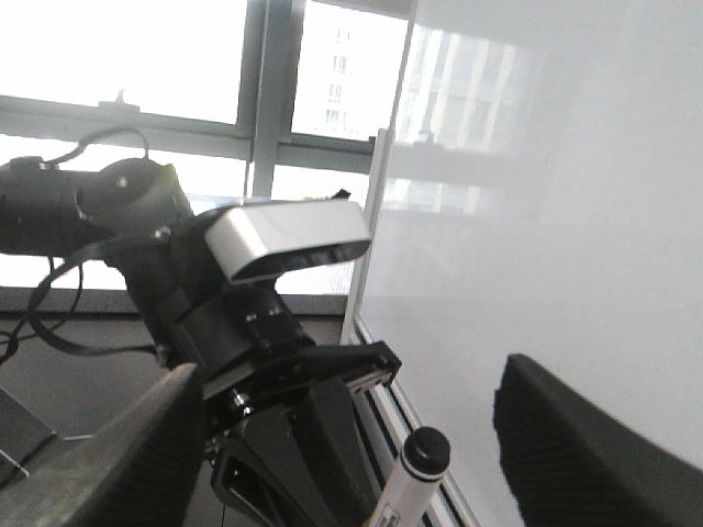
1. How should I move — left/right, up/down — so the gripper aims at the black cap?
right by 20 millimeters, down by 38 millimeters
